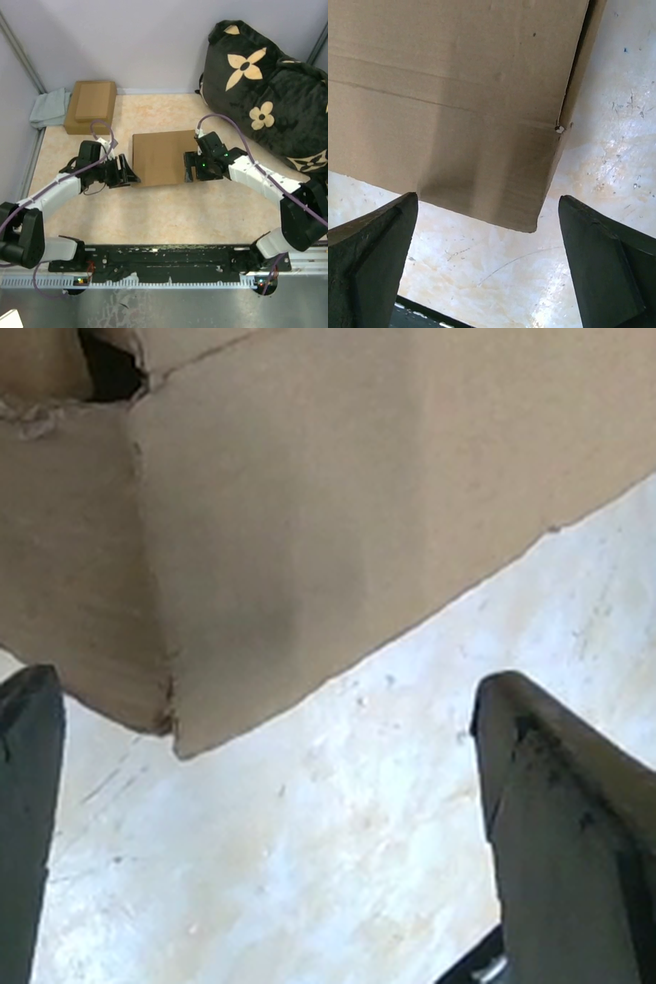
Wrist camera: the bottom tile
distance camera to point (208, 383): 0.124 meters
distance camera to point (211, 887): 0.272 meters
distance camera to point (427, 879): 0.341 meters
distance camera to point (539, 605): 0.335 meters
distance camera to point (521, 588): 0.325 meters
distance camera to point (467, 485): 0.163 meters
